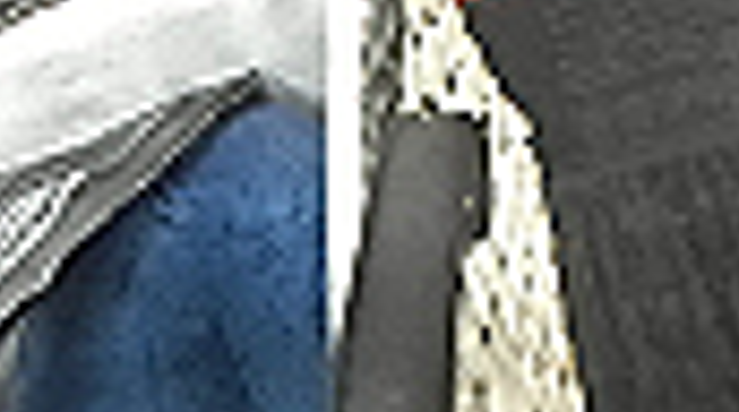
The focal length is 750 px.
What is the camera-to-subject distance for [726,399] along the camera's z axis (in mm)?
735

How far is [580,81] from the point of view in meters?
0.83

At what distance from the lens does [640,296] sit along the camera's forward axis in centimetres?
77.8

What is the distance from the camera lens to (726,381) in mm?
737

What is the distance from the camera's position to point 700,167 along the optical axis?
77.3cm

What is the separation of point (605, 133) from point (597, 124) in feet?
0.04

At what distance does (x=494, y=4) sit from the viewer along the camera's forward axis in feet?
2.92

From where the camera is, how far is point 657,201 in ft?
2.58

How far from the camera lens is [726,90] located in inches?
30.44

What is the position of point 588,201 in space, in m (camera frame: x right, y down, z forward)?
(0.216, -0.004, 0.813)

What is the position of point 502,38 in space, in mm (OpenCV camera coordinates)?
(143, -187, 880)

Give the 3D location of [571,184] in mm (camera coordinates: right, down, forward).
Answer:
(202, -22, 822)

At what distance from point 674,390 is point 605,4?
390 millimetres

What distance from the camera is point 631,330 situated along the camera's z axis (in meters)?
0.78
